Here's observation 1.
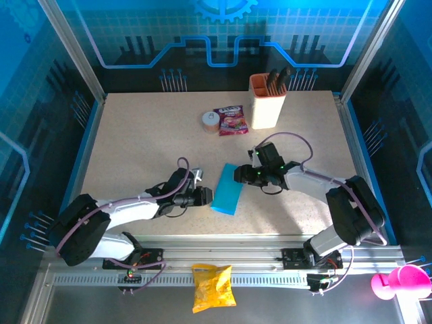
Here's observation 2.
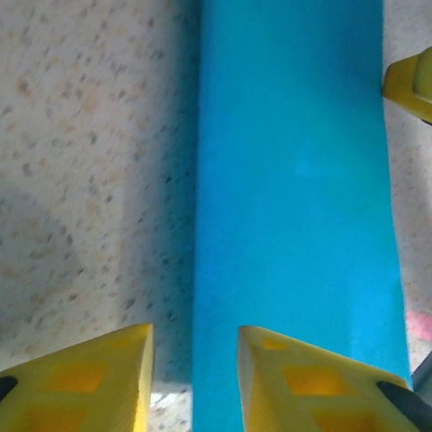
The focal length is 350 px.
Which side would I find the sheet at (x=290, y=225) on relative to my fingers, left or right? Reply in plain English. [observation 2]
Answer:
To reach the sheet at (x=290, y=225), the hand has to go right.
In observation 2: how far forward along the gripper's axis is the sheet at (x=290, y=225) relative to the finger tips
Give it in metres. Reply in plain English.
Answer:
The gripper's remaining advance to be level with the sheet at (x=290, y=225) is 0.058 metres.
